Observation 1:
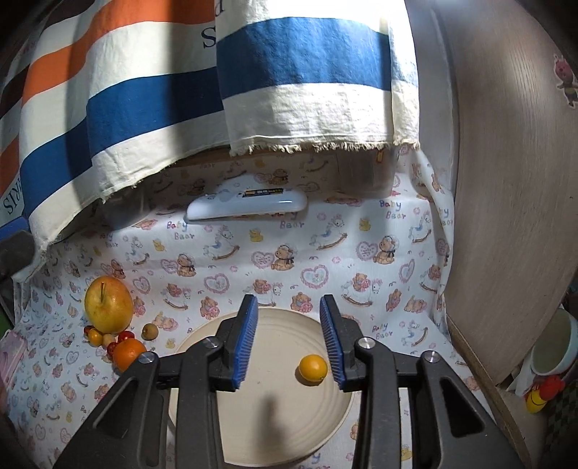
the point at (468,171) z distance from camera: 19.6 centimeters.
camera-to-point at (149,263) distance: 26.7 centimeters.
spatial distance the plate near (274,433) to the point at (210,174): 36.3 centimeters.
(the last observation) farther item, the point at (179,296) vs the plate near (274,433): The point at (179,296).
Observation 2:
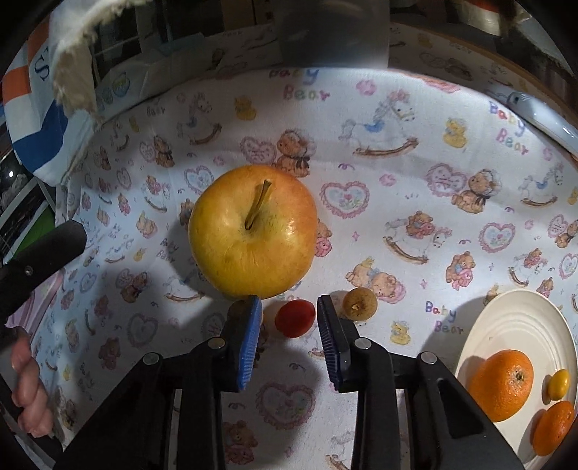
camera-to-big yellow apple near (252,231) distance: 12.2 centimeters.
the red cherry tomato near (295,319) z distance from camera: 13.5 centimeters.
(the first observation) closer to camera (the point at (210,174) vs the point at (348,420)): The point at (348,420).
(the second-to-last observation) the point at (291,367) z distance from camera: 21.3 centimeters.
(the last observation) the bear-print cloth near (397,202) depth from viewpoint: 13.9 centimeters.
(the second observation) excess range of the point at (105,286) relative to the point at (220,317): 2.5 centimeters.
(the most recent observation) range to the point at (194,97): 12.6 centimeters.
